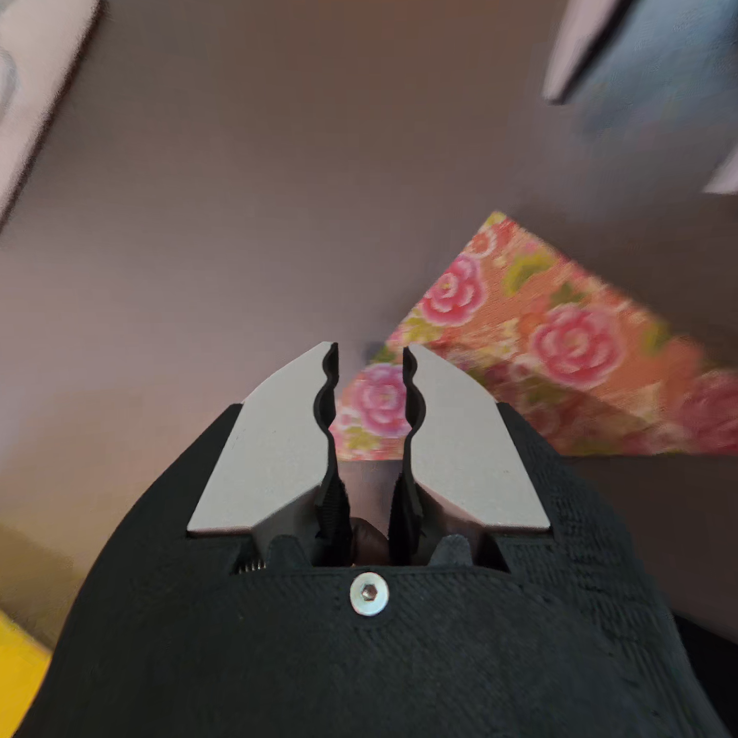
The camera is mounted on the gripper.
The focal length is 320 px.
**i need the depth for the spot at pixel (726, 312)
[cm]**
approx. 12.8 centimetres

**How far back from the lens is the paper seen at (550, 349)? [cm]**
approx. 13.9 centimetres

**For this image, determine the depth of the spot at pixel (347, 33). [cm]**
approx. 18.7 centimetres

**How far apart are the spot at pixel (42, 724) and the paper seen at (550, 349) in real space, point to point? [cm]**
approx. 16.4 centimetres

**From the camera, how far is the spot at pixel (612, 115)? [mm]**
approx. 147 millimetres

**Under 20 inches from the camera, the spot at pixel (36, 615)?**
yes

